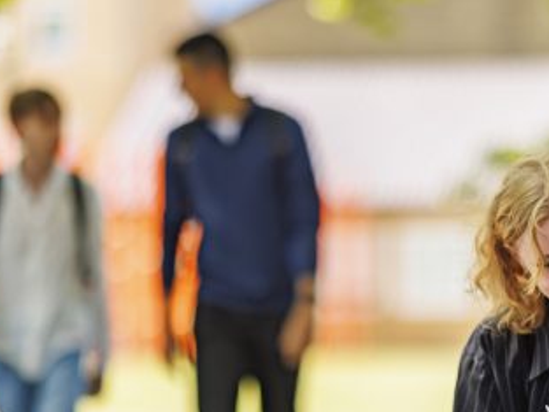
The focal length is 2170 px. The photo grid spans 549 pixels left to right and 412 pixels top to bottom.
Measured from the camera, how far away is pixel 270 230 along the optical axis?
28.5 ft

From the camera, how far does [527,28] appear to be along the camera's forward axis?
167 ft

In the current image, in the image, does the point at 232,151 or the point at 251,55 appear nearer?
the point at 232,151

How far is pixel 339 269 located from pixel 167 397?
16035mm

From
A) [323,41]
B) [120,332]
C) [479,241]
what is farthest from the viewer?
[323,41]

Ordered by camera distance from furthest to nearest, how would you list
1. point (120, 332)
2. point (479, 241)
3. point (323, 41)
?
point (323, 41), point (120, 332), point (479, 241)

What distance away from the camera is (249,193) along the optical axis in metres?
8.67

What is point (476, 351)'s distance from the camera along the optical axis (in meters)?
4.87

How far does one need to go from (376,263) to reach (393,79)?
20.9 ft

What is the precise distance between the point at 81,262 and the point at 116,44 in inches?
1732

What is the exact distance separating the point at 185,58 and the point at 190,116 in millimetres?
310

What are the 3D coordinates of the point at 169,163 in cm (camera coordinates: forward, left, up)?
(879, 42, 17)

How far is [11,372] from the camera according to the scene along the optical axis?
911 cm

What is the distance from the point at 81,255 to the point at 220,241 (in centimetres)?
89

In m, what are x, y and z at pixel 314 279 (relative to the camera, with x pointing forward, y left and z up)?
(8.63, -0.16, -0.29)

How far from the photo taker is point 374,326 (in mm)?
45280

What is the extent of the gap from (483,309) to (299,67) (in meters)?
46.5

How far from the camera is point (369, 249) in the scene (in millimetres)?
45185

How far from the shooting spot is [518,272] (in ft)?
15.9

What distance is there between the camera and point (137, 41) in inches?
2124

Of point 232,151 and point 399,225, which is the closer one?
point 232,151

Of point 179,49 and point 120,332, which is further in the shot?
point 120,332

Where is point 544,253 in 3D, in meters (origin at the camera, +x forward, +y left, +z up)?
(4.71, -0.59, -0.10)
